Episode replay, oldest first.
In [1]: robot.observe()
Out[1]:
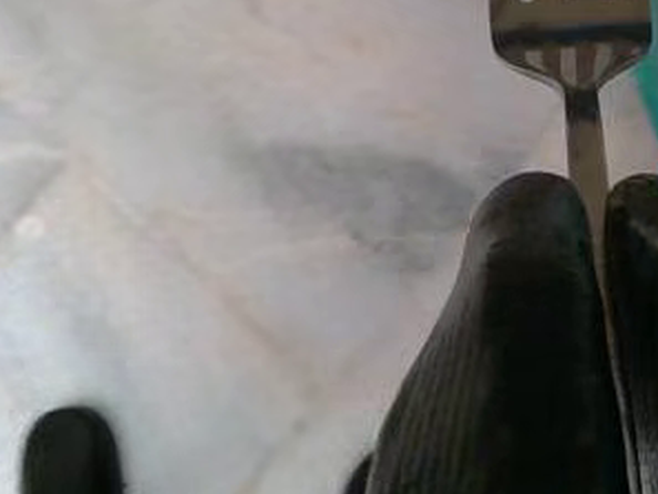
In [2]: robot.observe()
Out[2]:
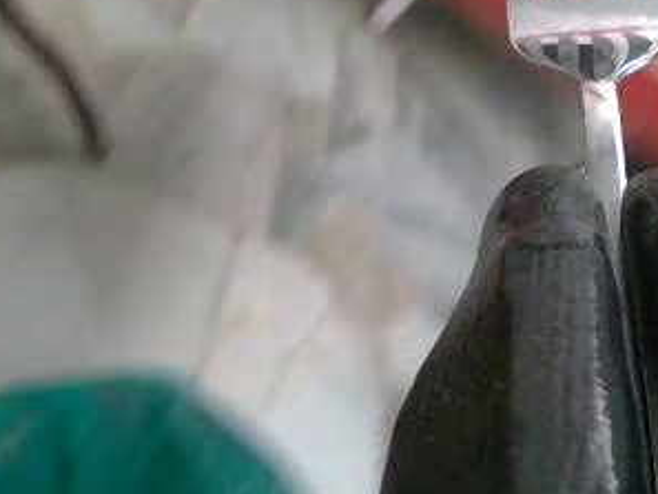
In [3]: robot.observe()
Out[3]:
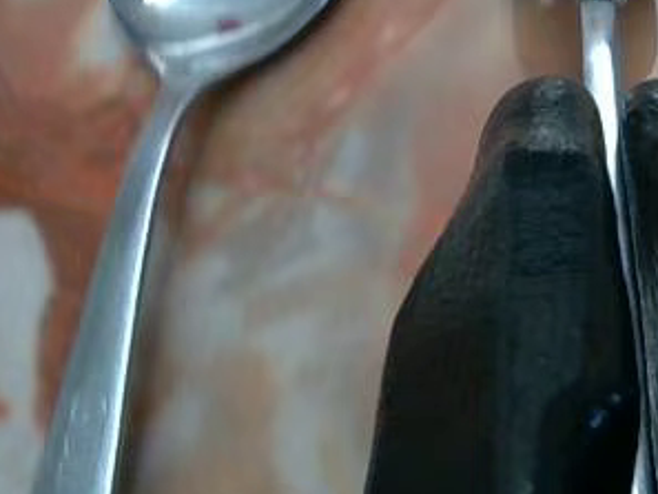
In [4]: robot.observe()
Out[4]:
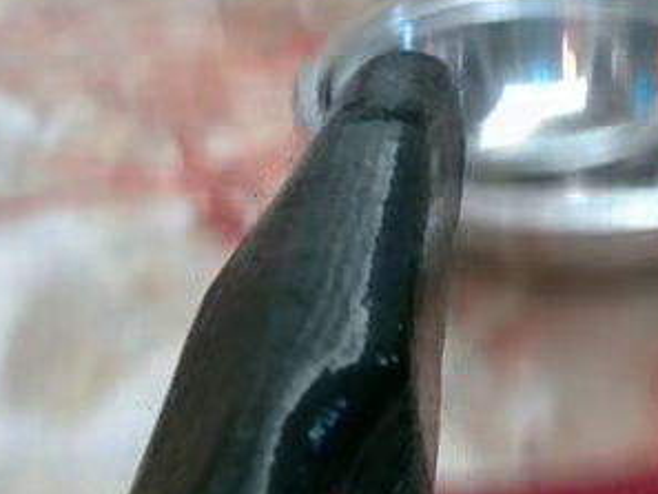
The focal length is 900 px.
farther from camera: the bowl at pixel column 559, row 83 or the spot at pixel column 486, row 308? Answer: the bowl at pixel column 559, row 83
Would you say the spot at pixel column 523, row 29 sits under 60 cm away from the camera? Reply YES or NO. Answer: YES
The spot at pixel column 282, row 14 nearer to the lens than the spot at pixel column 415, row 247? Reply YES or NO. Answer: NO
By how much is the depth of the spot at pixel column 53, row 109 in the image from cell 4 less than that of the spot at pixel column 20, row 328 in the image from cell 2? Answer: 50.3 cm
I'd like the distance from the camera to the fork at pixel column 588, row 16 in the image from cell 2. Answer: 11.6 cm
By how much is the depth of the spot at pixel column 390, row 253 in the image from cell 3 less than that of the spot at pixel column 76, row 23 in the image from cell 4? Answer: 41.6 cm
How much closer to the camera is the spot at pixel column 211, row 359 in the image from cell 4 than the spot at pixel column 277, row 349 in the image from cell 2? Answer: 99.9 cm
